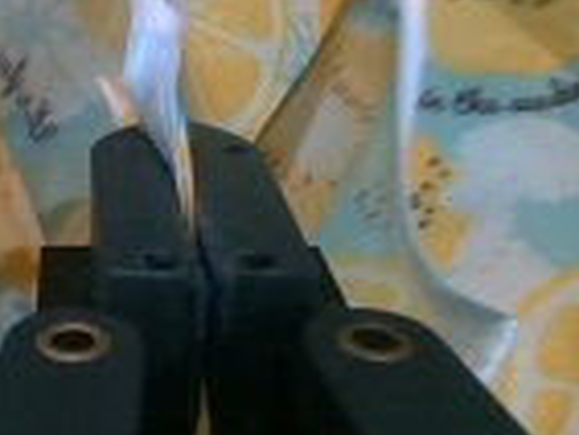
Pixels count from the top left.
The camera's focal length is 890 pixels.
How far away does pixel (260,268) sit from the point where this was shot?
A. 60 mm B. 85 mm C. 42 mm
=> B.
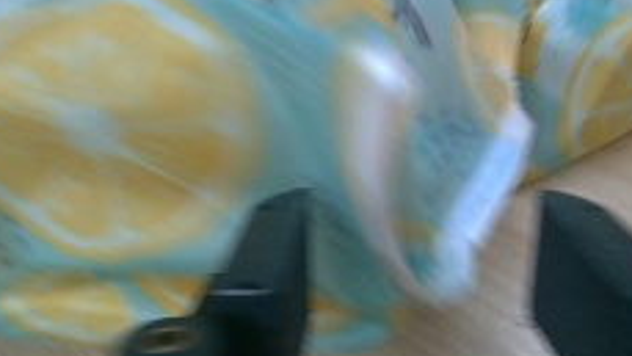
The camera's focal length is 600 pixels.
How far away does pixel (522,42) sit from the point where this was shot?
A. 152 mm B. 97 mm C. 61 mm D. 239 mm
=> A.
